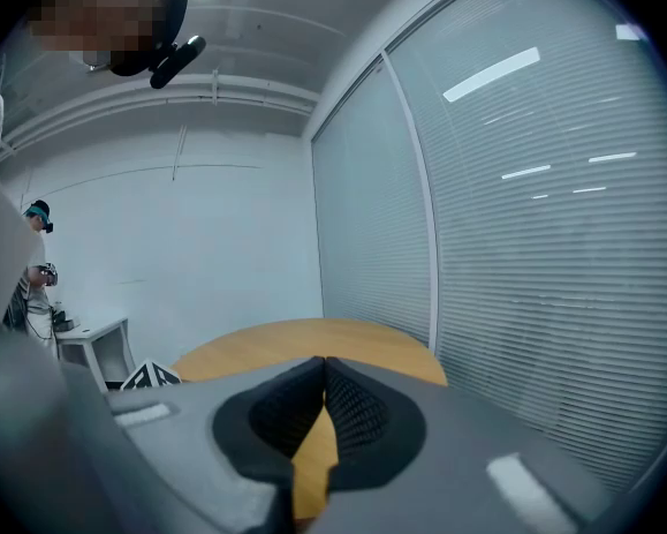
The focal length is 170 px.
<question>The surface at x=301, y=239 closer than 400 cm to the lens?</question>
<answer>yes</answer>
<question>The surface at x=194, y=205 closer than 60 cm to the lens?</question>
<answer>no</answer>
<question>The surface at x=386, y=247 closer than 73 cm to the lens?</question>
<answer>no</answer>
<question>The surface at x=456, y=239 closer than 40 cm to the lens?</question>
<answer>no</answer>
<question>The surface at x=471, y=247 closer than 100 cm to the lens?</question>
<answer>yes</answer>
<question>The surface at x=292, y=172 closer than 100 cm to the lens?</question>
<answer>no</answer>
